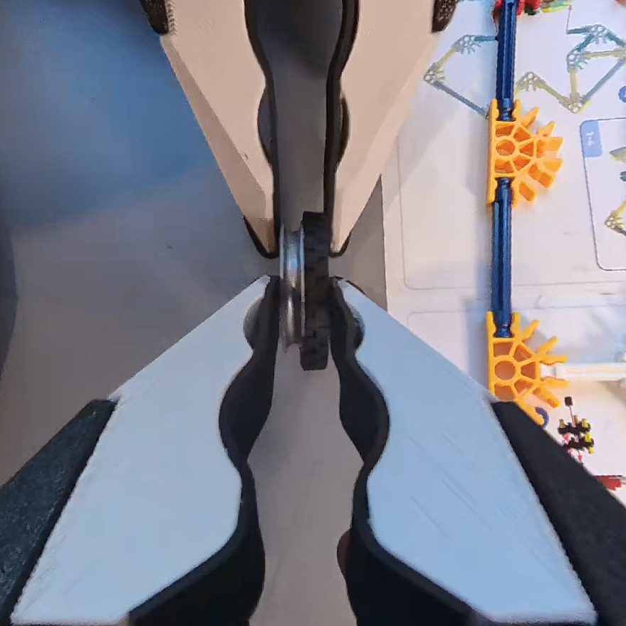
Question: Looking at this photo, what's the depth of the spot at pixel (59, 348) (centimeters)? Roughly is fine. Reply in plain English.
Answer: In this image, the depth of the spot at pixel (59, 348) is roughly 19 centimeters.

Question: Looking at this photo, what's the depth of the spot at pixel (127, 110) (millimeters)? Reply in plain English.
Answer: The camera sees the spot at pixel (127, 110) at a depth of 217 millimeters.

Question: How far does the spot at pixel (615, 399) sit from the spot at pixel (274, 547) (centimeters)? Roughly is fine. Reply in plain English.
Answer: The spot at pixel (615, 399) lies at a distance from the spot at pixel (274, 547) of about 11 centimeters.

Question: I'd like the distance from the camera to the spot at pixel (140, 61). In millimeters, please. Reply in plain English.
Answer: In camera coordinates, the spot at pixel (140, 61) has a depth of 223 millimeters.

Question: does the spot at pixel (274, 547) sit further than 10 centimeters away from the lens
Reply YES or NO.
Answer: YES

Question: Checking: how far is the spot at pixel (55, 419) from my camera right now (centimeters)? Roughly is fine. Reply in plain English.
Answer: Measured from the camera, the spot at pixel (55, 419) is 19 centimeters away.

